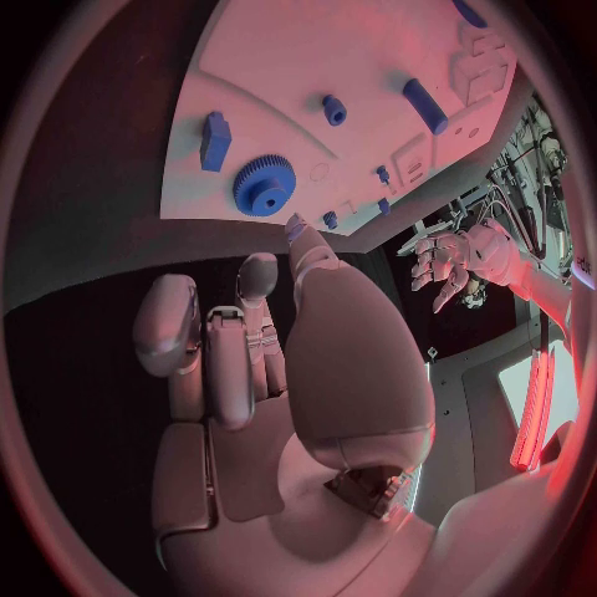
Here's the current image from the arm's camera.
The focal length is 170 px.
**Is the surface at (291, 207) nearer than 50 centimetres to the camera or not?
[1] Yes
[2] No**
1

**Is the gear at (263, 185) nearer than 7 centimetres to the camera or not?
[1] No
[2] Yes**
1

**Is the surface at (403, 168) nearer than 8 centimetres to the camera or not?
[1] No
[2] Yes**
1

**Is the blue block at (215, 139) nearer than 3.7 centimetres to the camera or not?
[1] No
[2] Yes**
1

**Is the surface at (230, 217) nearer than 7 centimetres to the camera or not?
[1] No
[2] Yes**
1

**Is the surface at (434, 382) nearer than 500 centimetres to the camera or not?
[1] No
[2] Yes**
2

